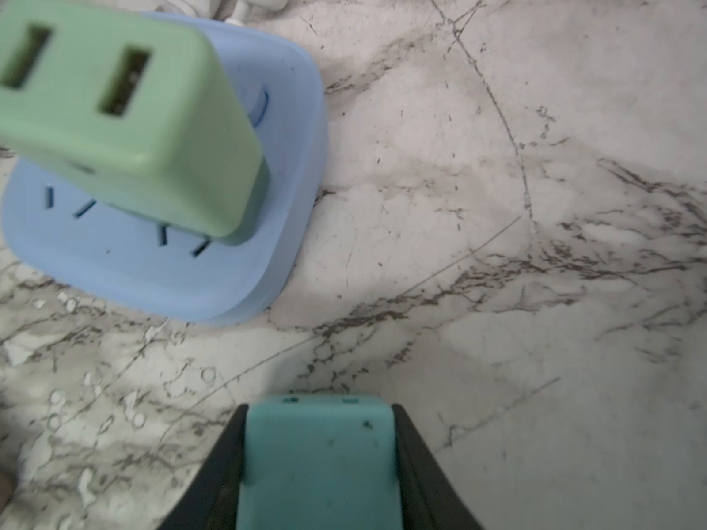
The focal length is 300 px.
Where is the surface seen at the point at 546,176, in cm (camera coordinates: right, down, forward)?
(7.5, -3.3, 12.3)

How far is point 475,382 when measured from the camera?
108 millimetres

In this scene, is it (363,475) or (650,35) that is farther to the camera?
(650,35)

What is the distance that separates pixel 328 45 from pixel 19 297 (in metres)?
0.168

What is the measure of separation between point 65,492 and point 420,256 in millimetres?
150

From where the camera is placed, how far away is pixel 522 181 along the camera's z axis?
0.402ft

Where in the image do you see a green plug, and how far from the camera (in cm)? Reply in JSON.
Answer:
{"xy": [111, 115], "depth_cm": 4.1}

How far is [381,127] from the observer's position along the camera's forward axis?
126 millimetres

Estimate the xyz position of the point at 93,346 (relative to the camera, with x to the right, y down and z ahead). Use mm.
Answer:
(-101, 30, 107)

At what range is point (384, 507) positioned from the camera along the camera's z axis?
0.229ft

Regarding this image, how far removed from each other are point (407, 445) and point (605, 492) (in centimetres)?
7.6

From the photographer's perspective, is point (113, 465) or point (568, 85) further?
point (568, 85)

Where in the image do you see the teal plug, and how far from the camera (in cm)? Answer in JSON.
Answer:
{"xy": [317, 468], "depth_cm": 7.4}

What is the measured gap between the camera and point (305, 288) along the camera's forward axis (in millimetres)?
113

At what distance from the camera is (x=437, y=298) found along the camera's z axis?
4.46 inches

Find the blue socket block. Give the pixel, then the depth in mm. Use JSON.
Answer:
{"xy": [133, 270], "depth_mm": 82}

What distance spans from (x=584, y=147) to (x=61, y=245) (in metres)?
0.190

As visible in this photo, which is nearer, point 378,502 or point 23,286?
point 378,502

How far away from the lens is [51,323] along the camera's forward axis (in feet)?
0.353

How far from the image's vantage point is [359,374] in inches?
4.24
